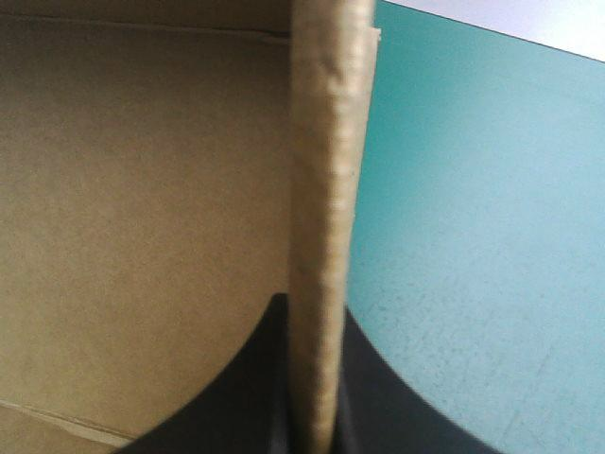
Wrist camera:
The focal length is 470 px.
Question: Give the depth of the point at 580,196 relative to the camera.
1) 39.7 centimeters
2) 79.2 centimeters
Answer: 1)

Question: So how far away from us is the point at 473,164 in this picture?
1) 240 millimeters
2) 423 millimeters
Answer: 2)

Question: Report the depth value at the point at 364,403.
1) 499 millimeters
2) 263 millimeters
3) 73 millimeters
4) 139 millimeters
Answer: 3)

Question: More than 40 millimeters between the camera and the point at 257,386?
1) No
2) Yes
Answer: 2)

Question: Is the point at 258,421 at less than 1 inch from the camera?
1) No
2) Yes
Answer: 1)

